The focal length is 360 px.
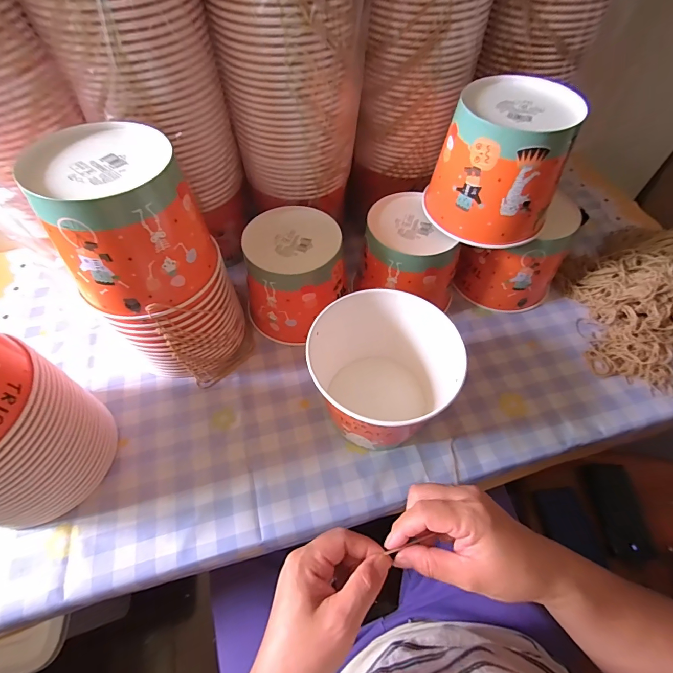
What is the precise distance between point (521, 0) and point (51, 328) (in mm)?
783

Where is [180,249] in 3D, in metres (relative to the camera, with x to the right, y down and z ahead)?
(-0.161, -0.090, 0.375)

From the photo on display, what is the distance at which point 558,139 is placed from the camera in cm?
37.8

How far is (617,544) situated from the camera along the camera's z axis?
2.129ft

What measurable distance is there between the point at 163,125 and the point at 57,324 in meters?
0.370

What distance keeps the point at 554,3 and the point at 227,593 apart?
0.859 m

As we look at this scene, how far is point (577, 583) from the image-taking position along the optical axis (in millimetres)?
273

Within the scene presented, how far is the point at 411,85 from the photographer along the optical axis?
1.492ft

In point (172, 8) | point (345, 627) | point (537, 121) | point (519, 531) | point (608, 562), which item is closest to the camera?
point (345, 627)

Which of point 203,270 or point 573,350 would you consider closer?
point 203,270

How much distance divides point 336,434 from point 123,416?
0.935 feet

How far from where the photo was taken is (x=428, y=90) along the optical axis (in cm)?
45.8

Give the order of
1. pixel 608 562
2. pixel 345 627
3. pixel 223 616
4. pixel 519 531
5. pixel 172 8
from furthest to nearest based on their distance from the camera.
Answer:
pixel 608 562, pixel 223 616, pixel 172 8, pixel 519 531, pixel 345 627

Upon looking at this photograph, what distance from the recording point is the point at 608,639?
28.0 cm

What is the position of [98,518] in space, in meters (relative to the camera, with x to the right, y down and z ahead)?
(-0.272, 0.208, 0.415)

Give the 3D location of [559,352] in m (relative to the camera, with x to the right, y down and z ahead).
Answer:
(0.330, 0.023, 0.537)

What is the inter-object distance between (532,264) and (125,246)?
0.499 m

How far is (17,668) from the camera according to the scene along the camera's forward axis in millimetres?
612

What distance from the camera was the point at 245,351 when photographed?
54.0 cm

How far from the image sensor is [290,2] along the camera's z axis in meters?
0.350

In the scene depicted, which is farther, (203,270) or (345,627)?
(203,270)

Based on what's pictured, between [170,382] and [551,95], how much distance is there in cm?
59.5

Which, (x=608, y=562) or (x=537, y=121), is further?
(x=608, y=562)
